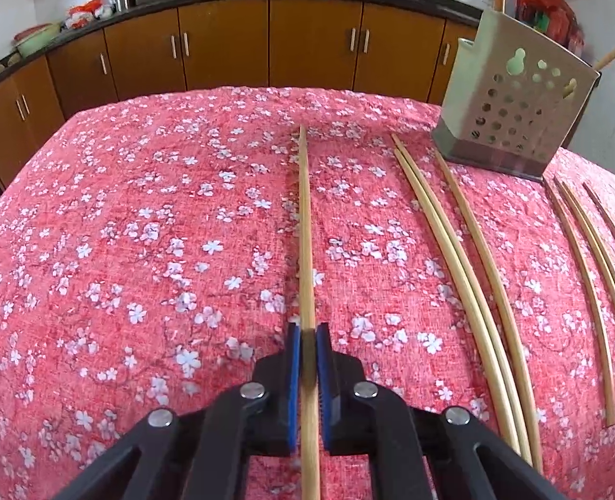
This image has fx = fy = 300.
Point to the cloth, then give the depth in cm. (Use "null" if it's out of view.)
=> x=114, y=234, 16.0 cm
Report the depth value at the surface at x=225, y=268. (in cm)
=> Somewhere near 14.9 cm.
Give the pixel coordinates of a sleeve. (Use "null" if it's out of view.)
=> null
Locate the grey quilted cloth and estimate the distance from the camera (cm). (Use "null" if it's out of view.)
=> null
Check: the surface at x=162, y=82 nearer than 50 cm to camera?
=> no
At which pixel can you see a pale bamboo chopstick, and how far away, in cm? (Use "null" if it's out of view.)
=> x=306, y=234, 16.3 cm
